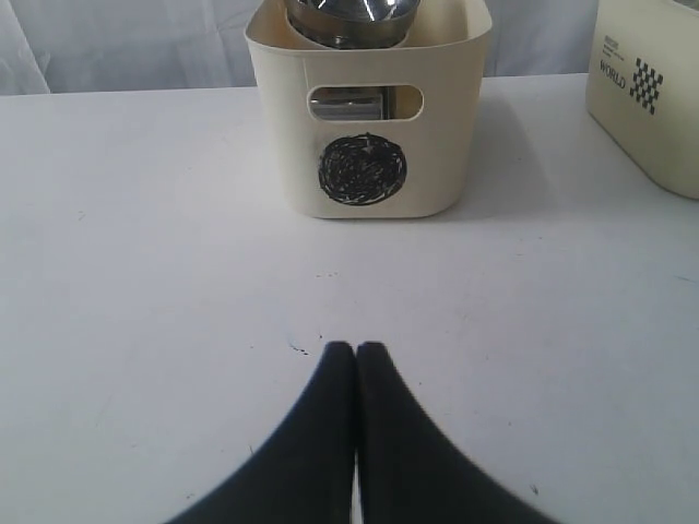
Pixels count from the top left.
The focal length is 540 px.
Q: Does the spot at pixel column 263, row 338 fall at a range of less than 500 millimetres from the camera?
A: yes
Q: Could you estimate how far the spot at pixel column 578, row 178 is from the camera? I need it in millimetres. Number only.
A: 483
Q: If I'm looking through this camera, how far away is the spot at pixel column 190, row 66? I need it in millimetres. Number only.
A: 747
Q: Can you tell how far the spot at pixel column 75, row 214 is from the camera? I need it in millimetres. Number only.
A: 468
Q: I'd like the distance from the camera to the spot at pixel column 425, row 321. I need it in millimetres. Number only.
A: 345
